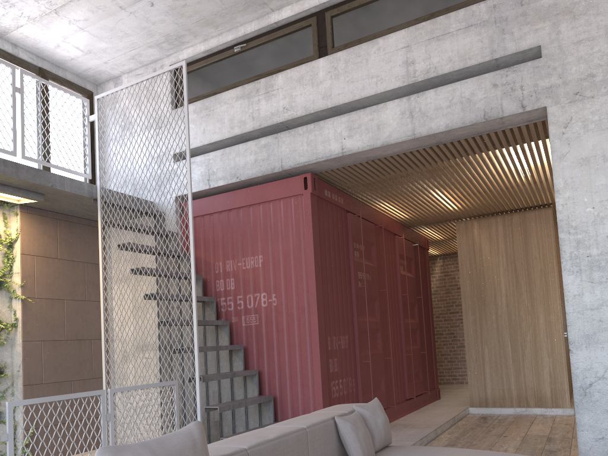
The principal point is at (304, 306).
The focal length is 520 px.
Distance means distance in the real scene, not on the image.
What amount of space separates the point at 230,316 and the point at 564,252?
3.66 meters

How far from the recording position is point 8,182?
5265mm

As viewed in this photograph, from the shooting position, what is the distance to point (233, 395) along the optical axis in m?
6.08

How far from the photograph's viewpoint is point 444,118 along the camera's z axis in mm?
5003

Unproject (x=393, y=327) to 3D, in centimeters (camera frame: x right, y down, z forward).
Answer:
(138, 32, 798)

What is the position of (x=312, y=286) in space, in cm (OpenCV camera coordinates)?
(9, -22, 574)

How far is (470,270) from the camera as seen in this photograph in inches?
340

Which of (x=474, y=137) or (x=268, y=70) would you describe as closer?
(x=474, y=137)

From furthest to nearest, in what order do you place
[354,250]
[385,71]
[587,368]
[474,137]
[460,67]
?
[354,250] → [474,137] → [385,71] → [460,67] → [587,368]

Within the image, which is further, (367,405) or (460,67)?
(460,67)

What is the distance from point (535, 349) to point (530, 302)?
2.42ft

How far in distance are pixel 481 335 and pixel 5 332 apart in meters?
6.82

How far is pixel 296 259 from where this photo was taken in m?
5.87

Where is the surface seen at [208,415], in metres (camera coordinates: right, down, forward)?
(-1.14, 1.31, 6.24)

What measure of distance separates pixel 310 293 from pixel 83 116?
423 centimetres

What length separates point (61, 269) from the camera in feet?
21.1

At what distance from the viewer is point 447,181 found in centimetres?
678

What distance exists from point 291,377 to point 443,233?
5567mm

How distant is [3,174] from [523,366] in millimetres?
7449

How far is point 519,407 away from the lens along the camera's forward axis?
8191mm

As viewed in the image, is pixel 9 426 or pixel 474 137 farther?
pixel 474 137

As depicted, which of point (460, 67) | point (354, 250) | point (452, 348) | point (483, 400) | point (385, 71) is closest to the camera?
point (460, 67)

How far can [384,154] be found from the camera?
18.2ft
